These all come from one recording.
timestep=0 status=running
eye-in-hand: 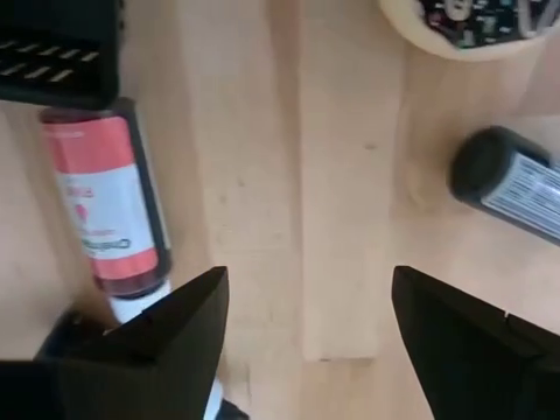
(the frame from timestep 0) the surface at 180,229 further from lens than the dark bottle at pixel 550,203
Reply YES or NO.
YES
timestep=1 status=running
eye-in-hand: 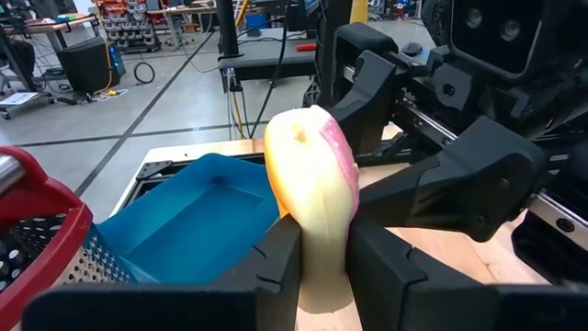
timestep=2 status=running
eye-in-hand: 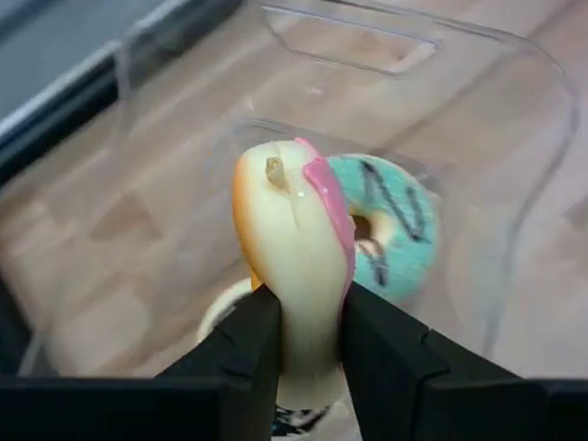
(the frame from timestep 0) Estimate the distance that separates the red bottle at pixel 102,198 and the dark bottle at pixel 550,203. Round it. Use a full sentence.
The real-world distance between the red bottle at pixel 102,198 and the dark bottle at pixel 550,203 is approximately 18 cm.
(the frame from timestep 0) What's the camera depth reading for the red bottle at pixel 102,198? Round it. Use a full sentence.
The depth of the red bottle at pixel 102,198 is 14 cm.
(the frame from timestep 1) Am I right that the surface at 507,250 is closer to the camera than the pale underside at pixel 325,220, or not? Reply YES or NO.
NO
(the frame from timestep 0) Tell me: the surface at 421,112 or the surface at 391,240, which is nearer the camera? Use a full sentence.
For the surface at 421,112 versus the surface at 391,240, closer to the camera is the surface at 421,112.
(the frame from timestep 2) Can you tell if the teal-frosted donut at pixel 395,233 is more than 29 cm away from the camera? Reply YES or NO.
NO
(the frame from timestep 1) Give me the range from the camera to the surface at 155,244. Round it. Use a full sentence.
By my estimate, the surface at 155,244 is 47 cm from the camera.
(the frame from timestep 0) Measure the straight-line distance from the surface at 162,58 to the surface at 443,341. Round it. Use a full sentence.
The surface at 443,341 lies at a distance from the surface at 162,58 of about 14 cm.
